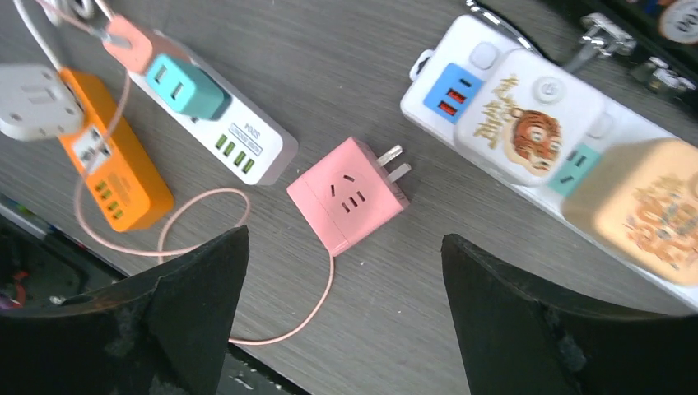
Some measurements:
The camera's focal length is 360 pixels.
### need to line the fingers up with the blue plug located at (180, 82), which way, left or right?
Left.

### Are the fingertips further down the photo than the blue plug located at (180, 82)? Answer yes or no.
Yes.

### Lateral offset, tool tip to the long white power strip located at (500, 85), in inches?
Right 3.2 in.

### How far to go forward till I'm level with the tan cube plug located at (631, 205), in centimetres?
2.5 cm.

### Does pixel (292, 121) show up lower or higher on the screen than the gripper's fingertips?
Higher.

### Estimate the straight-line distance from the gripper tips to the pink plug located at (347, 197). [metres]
0.088 m.

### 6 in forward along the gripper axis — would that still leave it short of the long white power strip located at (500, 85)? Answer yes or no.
No.

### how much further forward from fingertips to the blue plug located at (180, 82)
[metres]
0.133 m.

